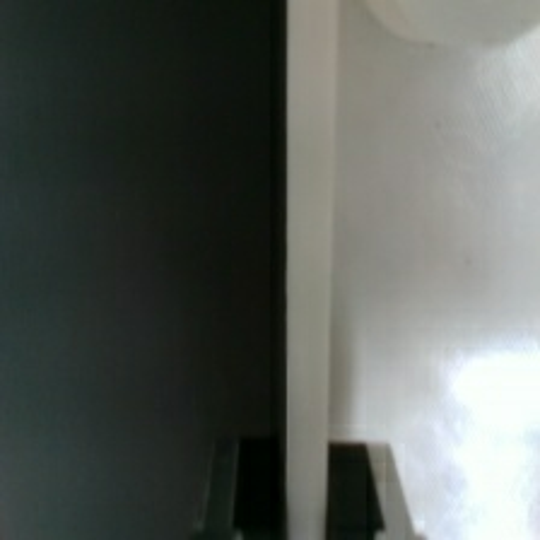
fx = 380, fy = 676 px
Question: Which is at a greater distance from the camera, the surface at (x=362, y=415) or the surface at (x=138, y=505)?
Answer: the surface at (x=138, y=505)

Question: Find the distance between the surface at (x=56, y=427) and the camera.
Answer: around 14.9 centimeters

Question: How far is the surface at (x=18, y=389) to the surface at (x=56, y=427)?
Answer: around 1.7 centimeters

Question: depth from camera for the surface at (x=18, y=386)
Answer: around 14.7 centimeters

Question: Estimate depth: the surface at (x=18, y=343).
Answer: around 14.4 centimeters

Question: Given 6.3 centimeters, is the surface at (x=18, y=389) nearer the camera than that? (Y/N)
Answer: N

